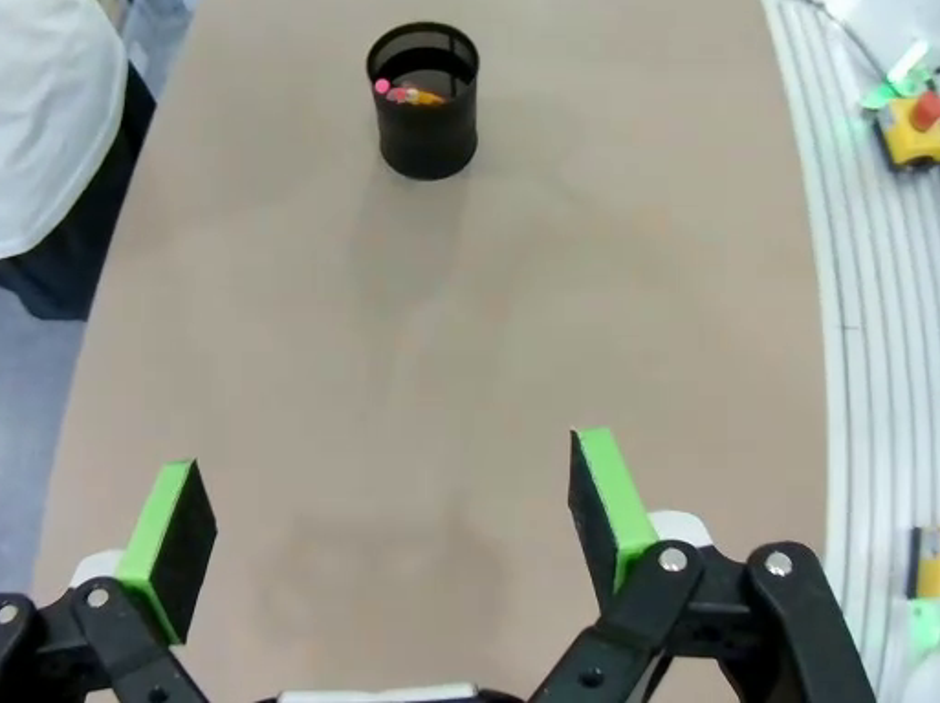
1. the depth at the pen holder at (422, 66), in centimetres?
51.1 cm.
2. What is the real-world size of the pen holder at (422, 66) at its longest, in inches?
4.9 in.
